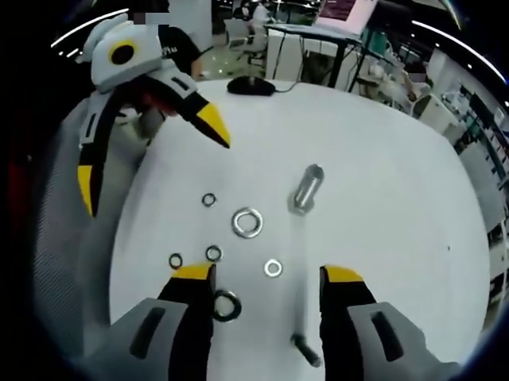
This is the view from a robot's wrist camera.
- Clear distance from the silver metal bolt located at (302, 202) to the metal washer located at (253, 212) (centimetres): 3.4
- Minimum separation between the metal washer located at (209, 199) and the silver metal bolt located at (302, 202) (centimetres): 8.8
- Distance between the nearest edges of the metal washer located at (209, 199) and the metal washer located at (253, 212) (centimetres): 2.9
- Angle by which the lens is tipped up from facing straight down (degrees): 31
